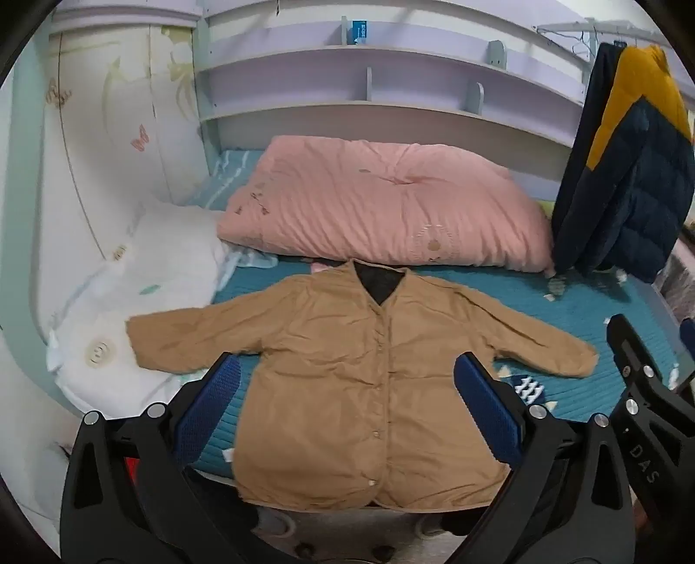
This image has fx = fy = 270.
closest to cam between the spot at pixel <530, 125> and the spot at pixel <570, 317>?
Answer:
The spot at pixel <570, 317>.
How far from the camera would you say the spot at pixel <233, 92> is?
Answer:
About 88 cm.
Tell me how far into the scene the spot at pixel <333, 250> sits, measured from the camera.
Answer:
About 68 cm.
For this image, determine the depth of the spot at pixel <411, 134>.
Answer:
About 100 cm.
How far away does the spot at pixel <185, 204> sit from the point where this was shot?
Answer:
About 87 cm.
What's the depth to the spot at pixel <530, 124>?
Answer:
About 89 cm.
